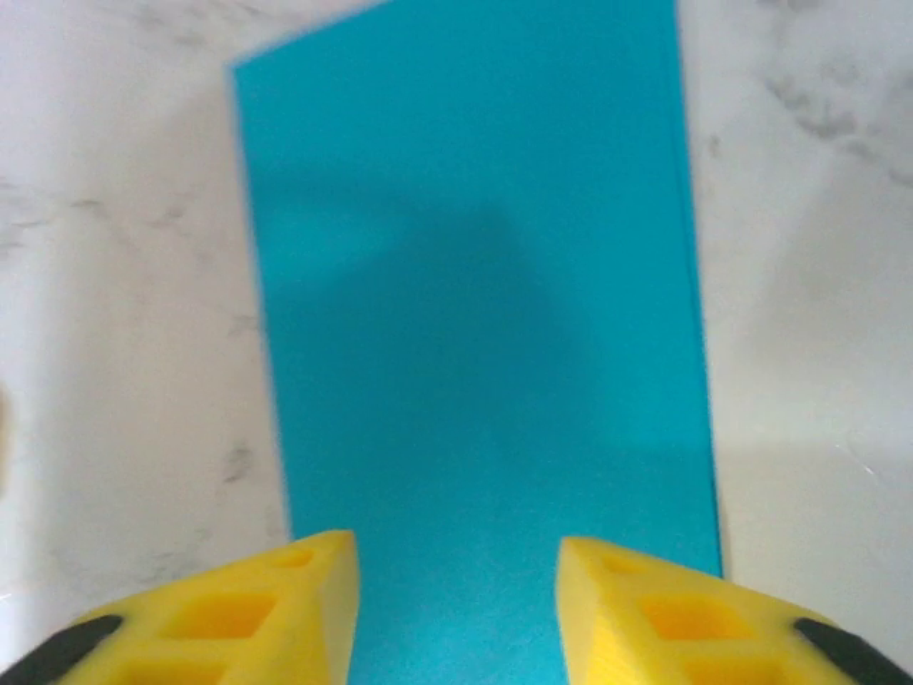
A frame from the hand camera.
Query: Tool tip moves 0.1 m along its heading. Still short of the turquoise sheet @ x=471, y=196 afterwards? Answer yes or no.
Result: no
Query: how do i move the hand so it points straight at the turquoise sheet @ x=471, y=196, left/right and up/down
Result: 0.00 m right and 0.05 m up
